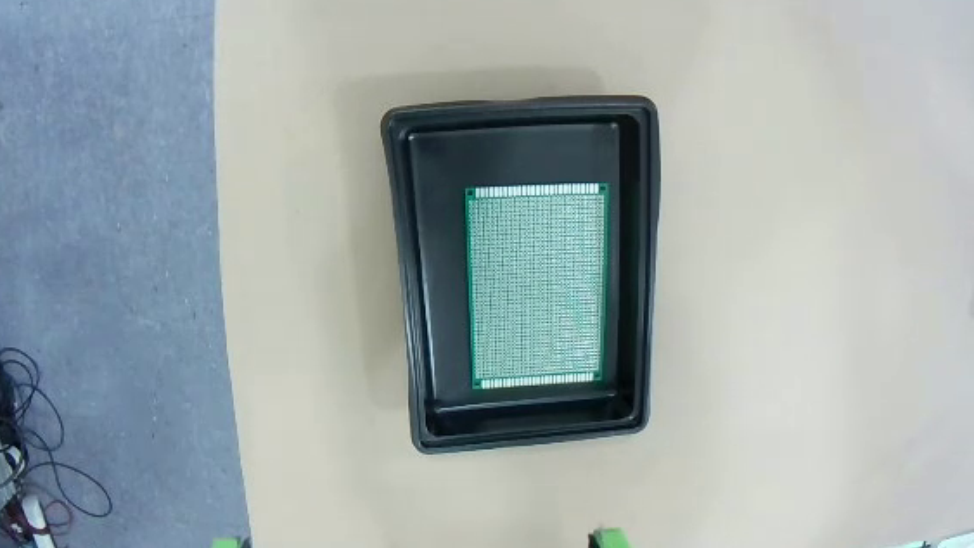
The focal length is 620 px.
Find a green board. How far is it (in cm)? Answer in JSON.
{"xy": [537, 239], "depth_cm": 33.9}
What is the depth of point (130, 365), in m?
1.351
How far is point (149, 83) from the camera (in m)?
1.099
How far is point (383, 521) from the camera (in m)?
0.416
